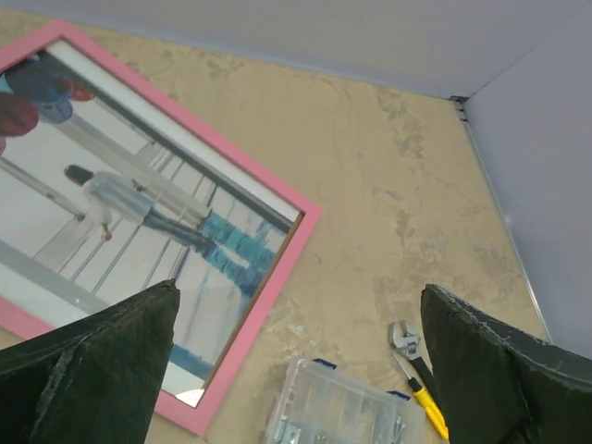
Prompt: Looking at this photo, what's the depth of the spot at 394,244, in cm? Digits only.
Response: 66.2

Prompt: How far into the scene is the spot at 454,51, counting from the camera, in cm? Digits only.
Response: 78.8

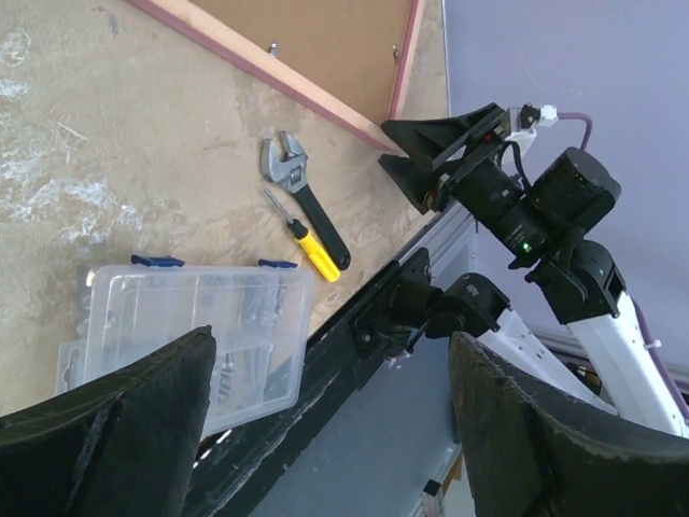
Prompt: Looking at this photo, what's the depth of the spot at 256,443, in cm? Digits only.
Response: 47.9

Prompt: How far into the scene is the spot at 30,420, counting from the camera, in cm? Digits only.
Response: 7.6

